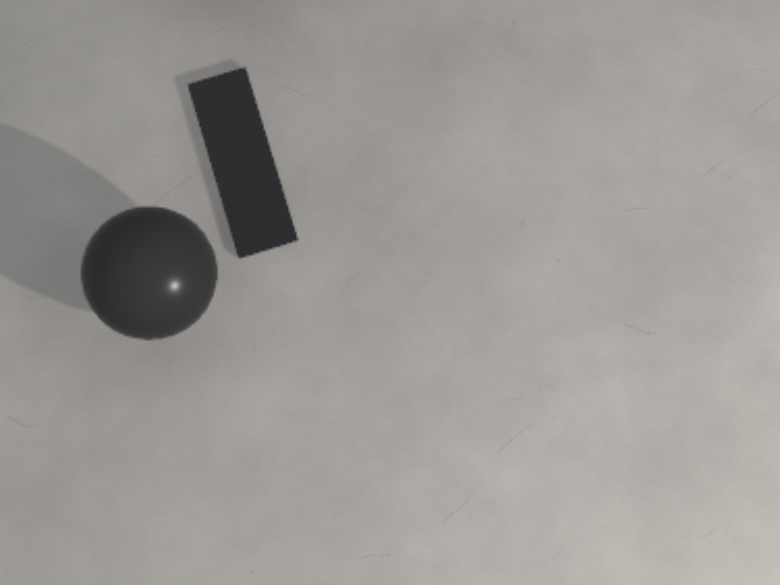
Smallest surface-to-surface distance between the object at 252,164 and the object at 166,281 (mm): 15
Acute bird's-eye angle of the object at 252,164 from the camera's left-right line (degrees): 73
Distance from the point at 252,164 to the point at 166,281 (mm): 87
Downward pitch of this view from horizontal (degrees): 73
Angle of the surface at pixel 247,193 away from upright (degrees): 90
